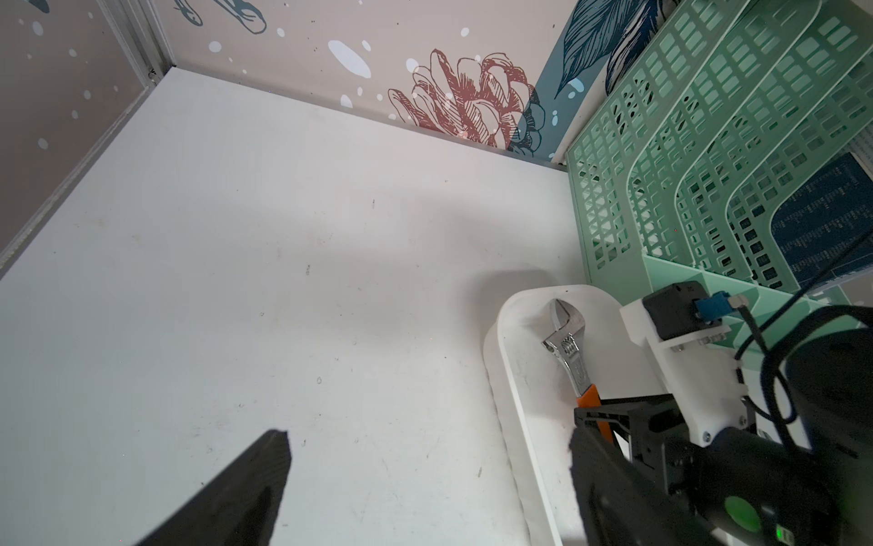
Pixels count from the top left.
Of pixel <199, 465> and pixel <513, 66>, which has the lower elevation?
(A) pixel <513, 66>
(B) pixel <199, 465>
(B)
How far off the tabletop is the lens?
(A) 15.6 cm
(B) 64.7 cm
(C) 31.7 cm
(C)
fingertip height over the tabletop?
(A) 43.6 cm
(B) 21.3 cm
(B)
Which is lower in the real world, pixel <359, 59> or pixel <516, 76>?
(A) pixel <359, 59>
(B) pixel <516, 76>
(A)
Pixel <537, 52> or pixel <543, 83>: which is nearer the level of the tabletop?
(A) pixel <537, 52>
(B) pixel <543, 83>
(B)
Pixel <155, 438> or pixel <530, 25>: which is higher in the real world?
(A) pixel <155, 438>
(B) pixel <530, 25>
(B)
